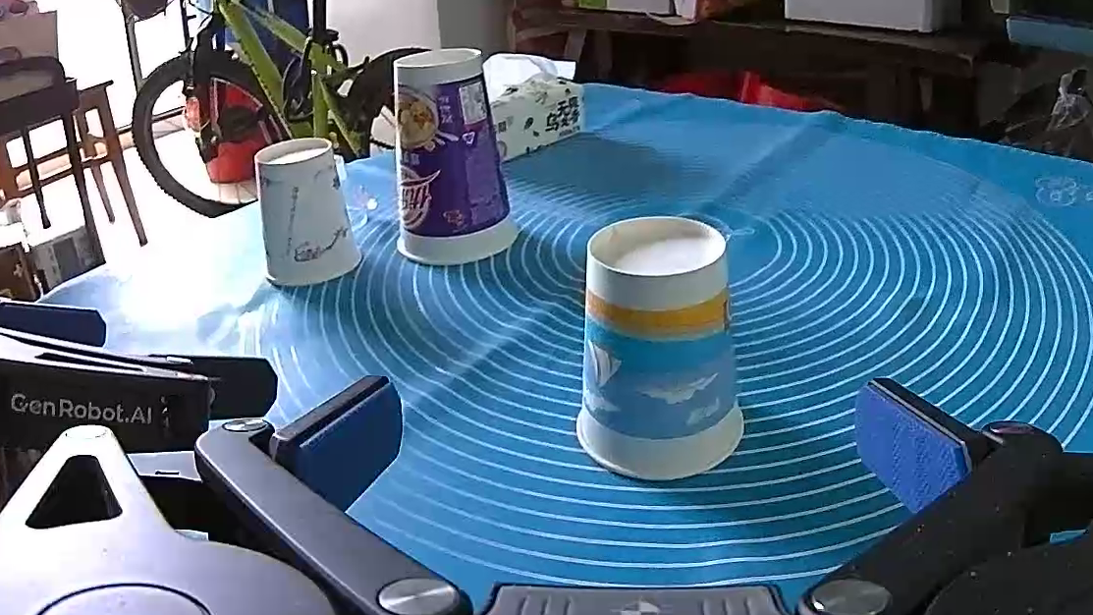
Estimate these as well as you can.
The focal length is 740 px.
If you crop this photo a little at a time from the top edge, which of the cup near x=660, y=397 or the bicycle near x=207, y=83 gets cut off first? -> The bicycle
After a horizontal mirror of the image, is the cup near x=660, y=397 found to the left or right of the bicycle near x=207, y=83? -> Left
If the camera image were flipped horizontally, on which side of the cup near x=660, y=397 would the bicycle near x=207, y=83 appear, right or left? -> Right
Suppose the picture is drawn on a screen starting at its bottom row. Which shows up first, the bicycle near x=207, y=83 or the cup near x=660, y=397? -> The cup
